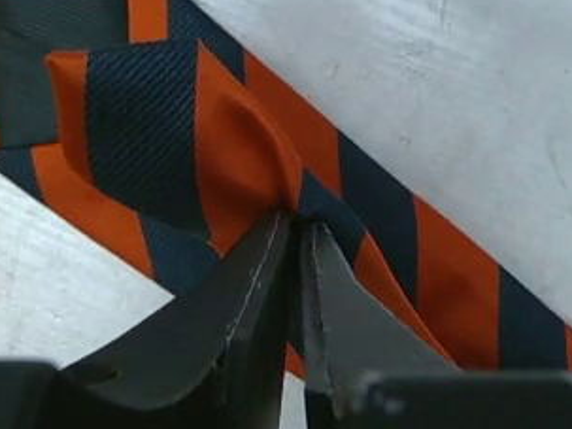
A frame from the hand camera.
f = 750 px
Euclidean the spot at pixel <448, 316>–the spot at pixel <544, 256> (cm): 3.2
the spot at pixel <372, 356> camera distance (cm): 8.2
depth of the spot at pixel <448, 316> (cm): 20.6
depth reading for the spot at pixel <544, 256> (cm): 20.6
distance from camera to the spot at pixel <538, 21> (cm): 18.7
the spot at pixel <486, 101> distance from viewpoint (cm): 19.3
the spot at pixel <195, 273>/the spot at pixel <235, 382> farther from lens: spot at pixel <195, 273>
